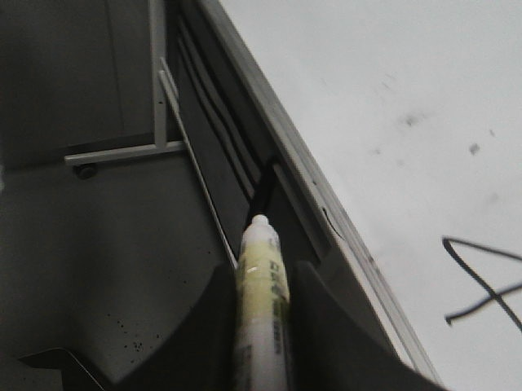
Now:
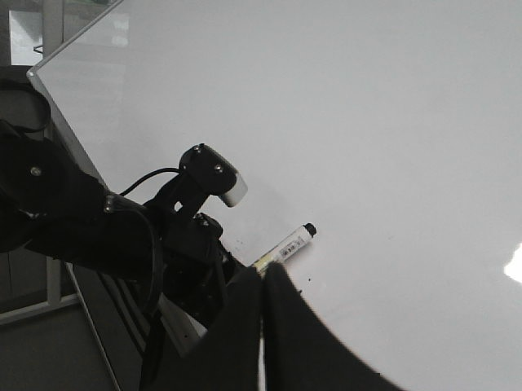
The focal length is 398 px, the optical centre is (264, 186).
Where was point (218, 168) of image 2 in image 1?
moved
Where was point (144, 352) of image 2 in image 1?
[252, 199]
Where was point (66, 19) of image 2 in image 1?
out of view
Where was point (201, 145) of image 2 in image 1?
moved
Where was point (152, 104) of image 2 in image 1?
out of view
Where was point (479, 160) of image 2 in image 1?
out of view
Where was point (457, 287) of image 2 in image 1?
out of view
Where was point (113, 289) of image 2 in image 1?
[223, 134]
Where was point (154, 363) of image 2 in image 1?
[261, 211]
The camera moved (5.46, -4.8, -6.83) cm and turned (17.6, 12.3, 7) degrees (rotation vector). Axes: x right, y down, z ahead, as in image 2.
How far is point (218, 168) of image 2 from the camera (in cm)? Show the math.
Match in image 1: it moved, so can't triangulate
Depth ≈ 29.8 cm
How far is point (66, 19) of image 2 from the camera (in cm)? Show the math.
Match in image 1: out of view, so can't triangulate
Depth ≈ 81.6 cm
